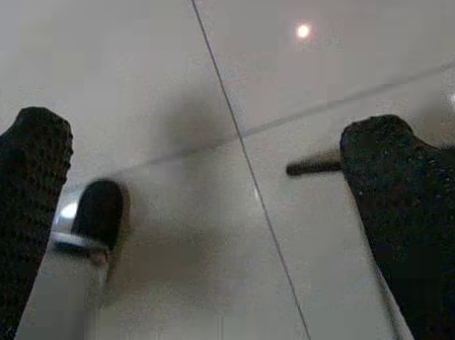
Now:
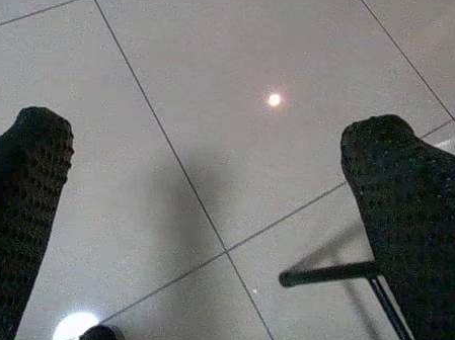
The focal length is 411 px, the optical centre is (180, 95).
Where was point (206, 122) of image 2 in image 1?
[239, 6]
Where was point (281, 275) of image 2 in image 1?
[289, 165]
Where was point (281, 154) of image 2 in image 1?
[311, 51]
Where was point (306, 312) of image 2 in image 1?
[306, 203]
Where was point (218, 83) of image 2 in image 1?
out of view
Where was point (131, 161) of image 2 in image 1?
[157, 32]
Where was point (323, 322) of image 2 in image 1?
[321, 215]
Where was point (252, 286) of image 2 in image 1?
[259, 172]
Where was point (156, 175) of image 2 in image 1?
[181, 50]
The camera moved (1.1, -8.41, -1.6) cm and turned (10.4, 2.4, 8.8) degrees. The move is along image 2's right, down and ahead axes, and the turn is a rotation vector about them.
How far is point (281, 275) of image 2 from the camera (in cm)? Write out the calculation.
In image 1: (289, 165)
Lens distortion: small
Corrected for the turn = (289, 165) rotated by (-10.4, -2.4, -8.8) degrees = (291, 226)
Parallax in y = 226 - 275 = -49 px
Pixels from centre = 226 - 95 = 131 px
Depth = (focal length * move down - pixels from centre * move ahead) / parallax = (411 * (-8.41) - 131 * (-1.6)) / (-49) = (-3456.51 - (-209.6)) / (-49) = -3246.91 / (-49) = 66.3 cm
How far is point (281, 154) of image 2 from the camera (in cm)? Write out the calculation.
In image 1: (311, 51)
Lens distortion: small
Corrected for the turn = (311, 51) rotated by (-10.4, -2.4, -8.8) degrees = (289, 108)
Parallax in y = 108 - 154 = -46 px
Pixels from centre = 108 - 95 = 13 px
Depth = (focal length * move down - pixels from centre * move ahead) / parallax = (411 * (-8.41) - 13 * (-1.6)) / (-46) = (-3456.51 - (-20.8)) / (-46) = -3435.71 / (-46) = 74.7 cm
